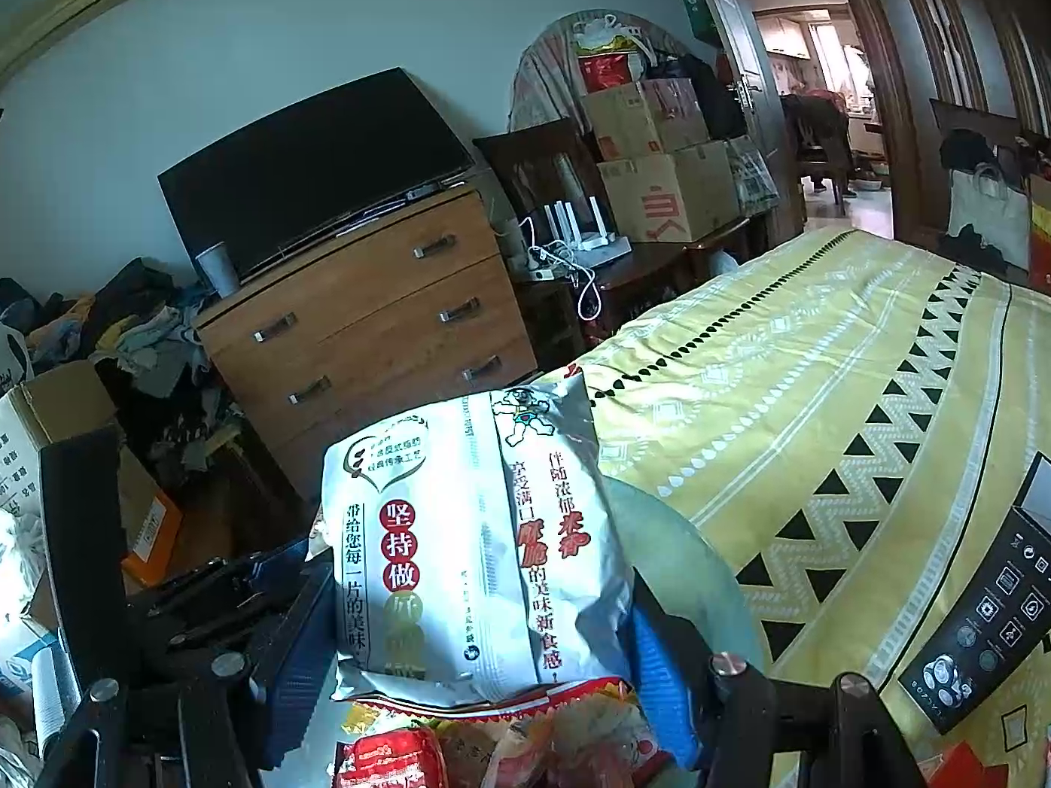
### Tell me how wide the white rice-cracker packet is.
approx. 2.5 inches

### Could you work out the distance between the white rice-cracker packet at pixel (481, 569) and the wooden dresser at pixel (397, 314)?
approx. 41.6 inches

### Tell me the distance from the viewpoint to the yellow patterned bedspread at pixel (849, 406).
approx. 16.5 inches

